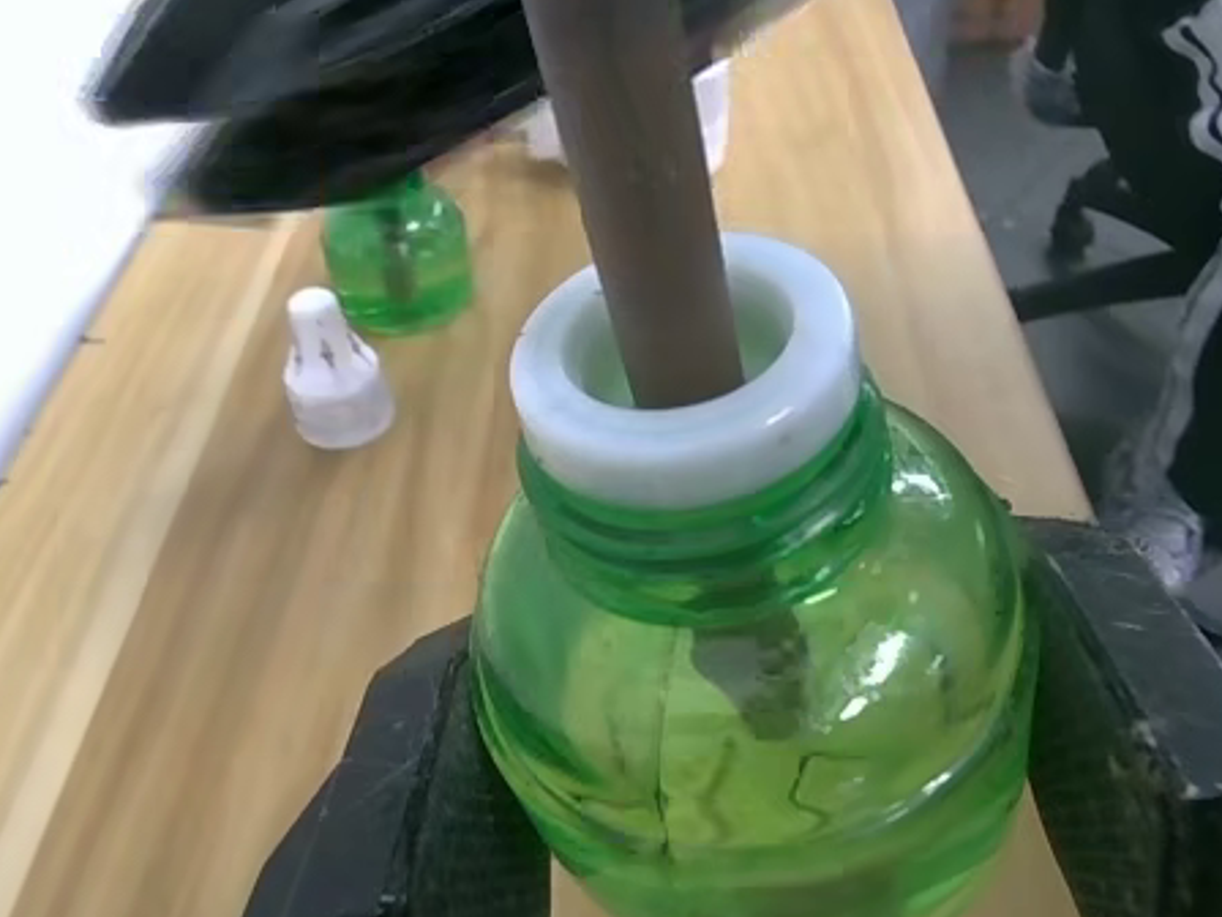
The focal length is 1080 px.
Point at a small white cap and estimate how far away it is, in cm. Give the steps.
Location: (334, 375)
Edges: (303, 291), (355, 446)
Apparent size = sqrt((355 - 303)^2 + (446 - 291)^2) = 163 px
True size ≈ 4.7 cm
Distance = focal length * true size / apparent size = 1080 * 4.7 / 163 = 31.1 cm
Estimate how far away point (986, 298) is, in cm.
35.6
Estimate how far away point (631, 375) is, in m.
0.069
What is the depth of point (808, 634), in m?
0.072
